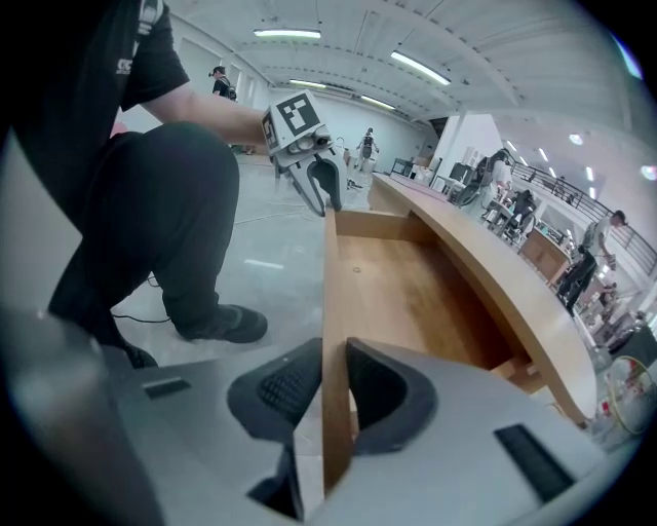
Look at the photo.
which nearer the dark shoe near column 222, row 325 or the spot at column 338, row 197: the spot at column 338, row 197
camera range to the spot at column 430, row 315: 19.7 cm
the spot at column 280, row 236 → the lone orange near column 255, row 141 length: not visible
